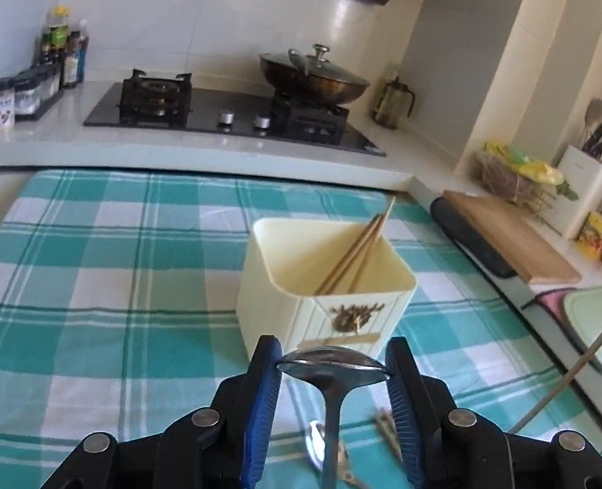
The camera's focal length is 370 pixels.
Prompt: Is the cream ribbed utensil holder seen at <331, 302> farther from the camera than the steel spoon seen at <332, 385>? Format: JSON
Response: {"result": true}

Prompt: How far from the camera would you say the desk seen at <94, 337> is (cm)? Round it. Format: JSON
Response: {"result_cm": 35}

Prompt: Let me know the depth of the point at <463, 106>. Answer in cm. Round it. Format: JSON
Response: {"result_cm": 99}

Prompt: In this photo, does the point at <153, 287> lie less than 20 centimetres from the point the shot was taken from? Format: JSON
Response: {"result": false}

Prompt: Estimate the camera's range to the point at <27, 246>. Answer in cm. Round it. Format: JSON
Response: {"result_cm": 43}

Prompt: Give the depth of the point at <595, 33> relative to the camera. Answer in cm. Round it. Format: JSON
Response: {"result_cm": 68}

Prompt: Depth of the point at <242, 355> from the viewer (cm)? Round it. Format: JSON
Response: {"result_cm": 40}

